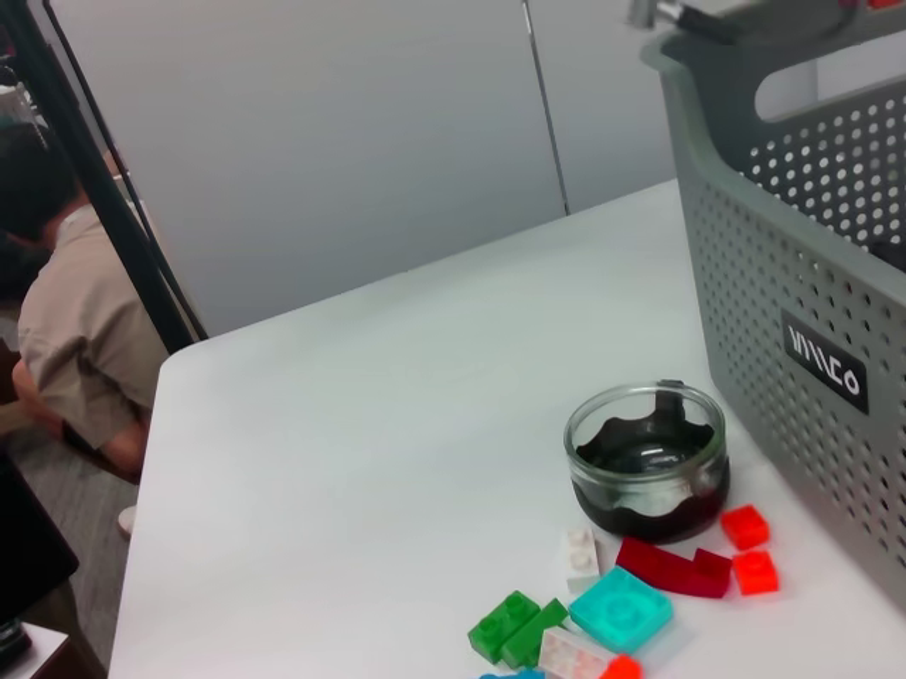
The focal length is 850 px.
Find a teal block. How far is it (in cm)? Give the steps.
Pixel: (622, 613)
Edge pixels: (594, 583), (650, 639)
Size in the image = √((650 − 594)² + (639 − 583)²) = 79 px
Real size ≈ 3.3 cm
Distance = focal length × real size / size in the image = 850 × 3.3 / 79 = 35.5 cm
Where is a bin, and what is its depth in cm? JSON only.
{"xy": [807, 241], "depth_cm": 29.0}
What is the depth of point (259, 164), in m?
0.79
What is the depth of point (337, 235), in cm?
82.8
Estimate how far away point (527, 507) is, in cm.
45.2
